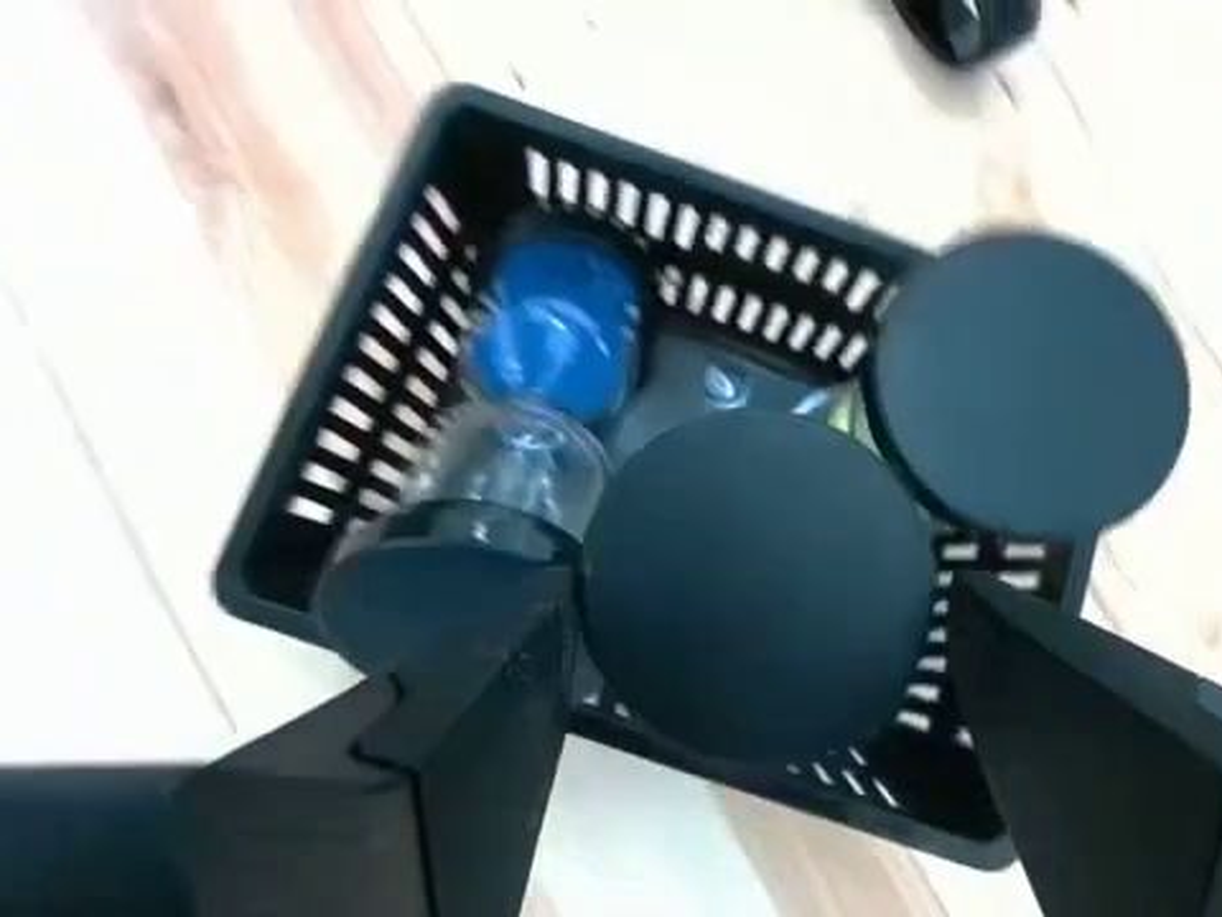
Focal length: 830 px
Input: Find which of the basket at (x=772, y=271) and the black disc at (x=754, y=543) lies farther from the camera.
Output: basket
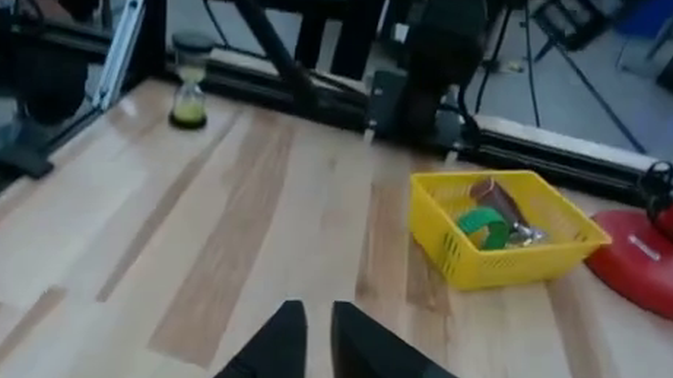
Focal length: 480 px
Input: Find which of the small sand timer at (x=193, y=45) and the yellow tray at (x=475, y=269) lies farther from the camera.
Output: small sand timer
